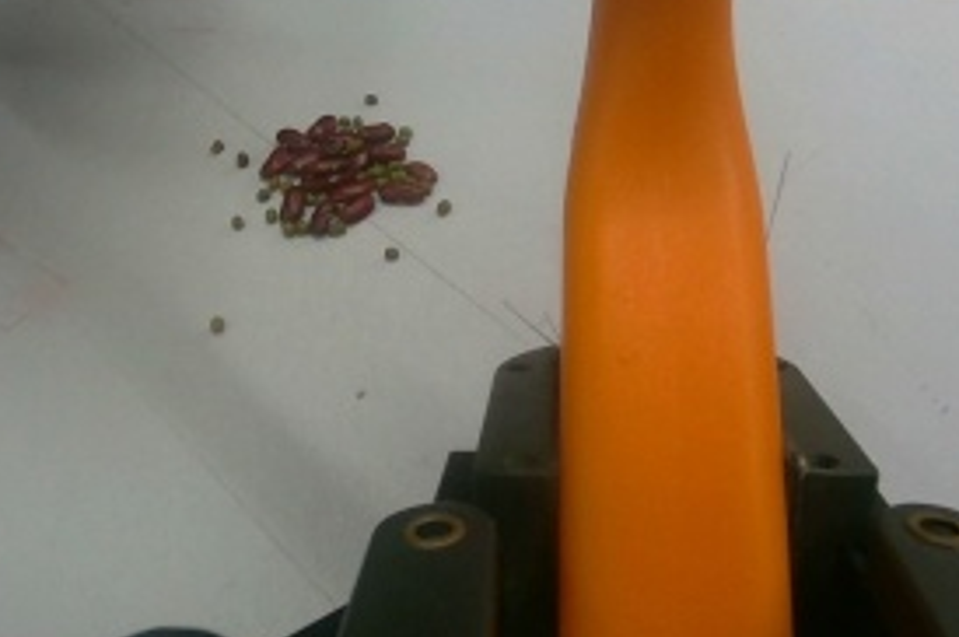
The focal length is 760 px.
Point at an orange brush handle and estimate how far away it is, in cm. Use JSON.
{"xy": [673, 568], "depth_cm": 7.2}
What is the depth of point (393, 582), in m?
0.064
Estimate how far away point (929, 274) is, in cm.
26.3
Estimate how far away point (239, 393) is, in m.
0.225
